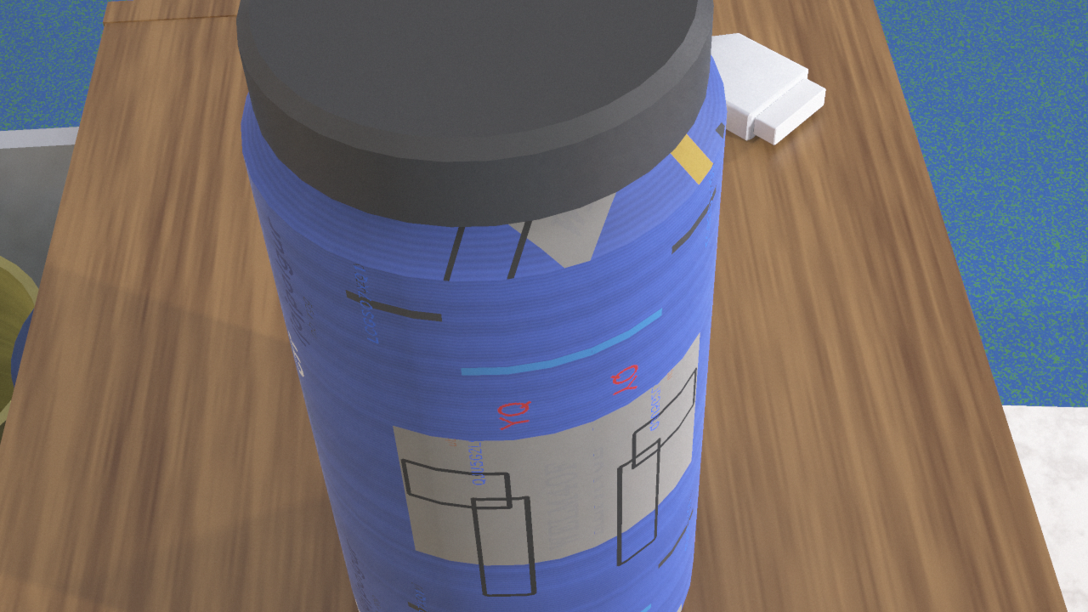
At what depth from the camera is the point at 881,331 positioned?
13.38 inches

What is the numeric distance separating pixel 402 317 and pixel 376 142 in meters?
0.03

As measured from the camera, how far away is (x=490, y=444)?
8.41 inches

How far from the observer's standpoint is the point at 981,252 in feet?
5.74

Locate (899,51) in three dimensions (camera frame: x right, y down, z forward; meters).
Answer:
(0.481, -0.344, 2.002)

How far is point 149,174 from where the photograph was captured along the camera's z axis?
0.38 m

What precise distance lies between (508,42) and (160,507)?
0.547 ft

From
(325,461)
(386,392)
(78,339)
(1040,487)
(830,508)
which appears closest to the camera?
(386,392)

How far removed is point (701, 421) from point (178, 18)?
0.798 ft

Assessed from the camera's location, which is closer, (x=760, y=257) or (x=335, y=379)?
(x=335, y=379)

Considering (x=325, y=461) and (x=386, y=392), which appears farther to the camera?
(x=325, y=461)

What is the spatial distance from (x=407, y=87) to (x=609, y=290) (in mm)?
38

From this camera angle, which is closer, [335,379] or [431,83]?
[431,83]

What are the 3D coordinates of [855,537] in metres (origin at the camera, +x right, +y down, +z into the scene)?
(0.064, 0.047, 0.303)

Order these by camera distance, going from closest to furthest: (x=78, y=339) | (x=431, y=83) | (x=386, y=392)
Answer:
(x=431, y=83) → (x=386, y=392) → (x=78, y=339)

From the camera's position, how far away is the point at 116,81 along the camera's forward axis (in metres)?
0.41

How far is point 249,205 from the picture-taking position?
37.5 centimetres

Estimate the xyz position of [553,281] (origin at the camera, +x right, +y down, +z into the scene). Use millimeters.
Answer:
(1, -3, 190)

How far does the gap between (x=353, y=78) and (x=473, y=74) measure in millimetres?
15

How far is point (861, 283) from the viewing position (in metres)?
0.35

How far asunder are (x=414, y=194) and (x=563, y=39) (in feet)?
0.09

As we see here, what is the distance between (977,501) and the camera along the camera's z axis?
0.31 meters

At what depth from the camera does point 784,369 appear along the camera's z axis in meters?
0.33
